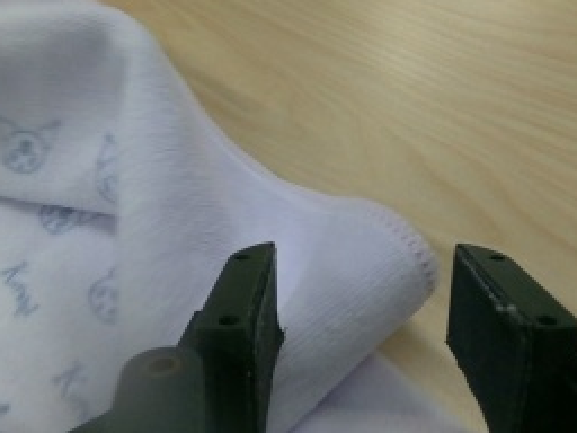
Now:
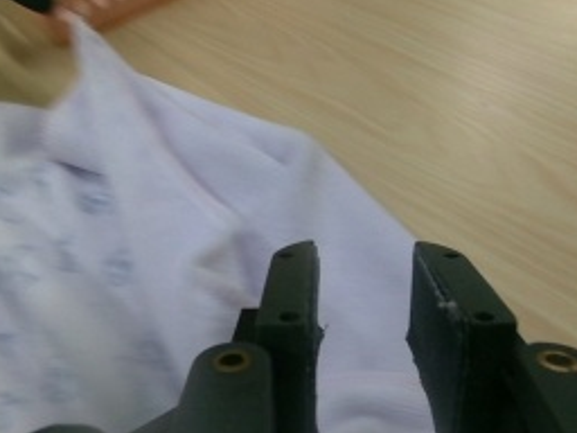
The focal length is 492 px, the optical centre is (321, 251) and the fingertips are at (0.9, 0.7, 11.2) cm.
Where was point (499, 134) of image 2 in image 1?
[367, 111]
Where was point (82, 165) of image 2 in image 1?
out of view
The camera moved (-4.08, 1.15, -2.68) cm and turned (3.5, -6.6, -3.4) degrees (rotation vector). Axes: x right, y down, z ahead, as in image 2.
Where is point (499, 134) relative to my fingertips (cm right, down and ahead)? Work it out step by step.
In image 1: (367, 111)
Lens distortion: small
Corrected for the turn = (367, 111) rotated by (-3.5, 6.6, 3.4) degrees = (431, 145)
Parallax in x = 431 - 499 = -68 px
Pixels from centre = 431 - 321 = 110 px
Depth = (focal length * move right - pixels from centre * move ahead) / parallax = (492 * (-4.08) - 110 * (-2.68)) / (-68) = (-2007.36 - (-294.8)) / (-68) = -1712.56 / (-68) = 25.2 cm
Right of the camera = (x - centre x) * depth / focal length = (499 - 321) * 25.2 / 492 = 9.1 cm
Down from the camera = (y - centre y) * depth / focal length = (134 - 251) * 25.2 / 492 = -6.0 cm
Offset = (right, down, depth) - fingertips = (9.1, -6.0, 25.2) - (0.9, 0.7, 11.2) = (8.2, -6.7, 14.0) cm
Between the fingers? no
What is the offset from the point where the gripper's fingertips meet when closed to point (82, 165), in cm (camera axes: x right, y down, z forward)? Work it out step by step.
In image 1: out of view, so can't triangulate
Depth ~ 25.7 cm
Right of the camera = (x - centre x) * depth / focal length = (82 - 321) * 25.7 / 492 = -12.5 cm
Down from the camera = (y - centre y) * depth / focal length = (165 - 251) * 25.7 / 492 = -4.5 cm
Offset = (right, down, depth) - fingertips = (-12.5, -4.5, 25.7) - (0.9, 0.7, 11.2) = (-13.4, -5.2, 14.5) cm
Between the fingers? no
